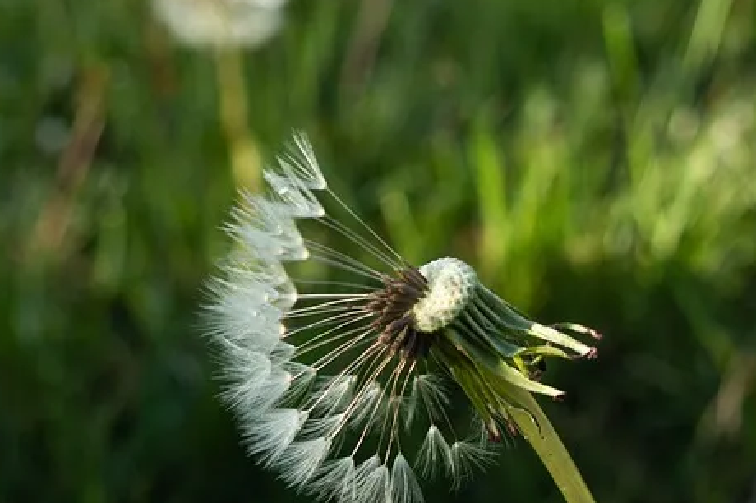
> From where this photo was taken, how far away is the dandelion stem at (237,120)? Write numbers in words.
Sixty-one centimetres
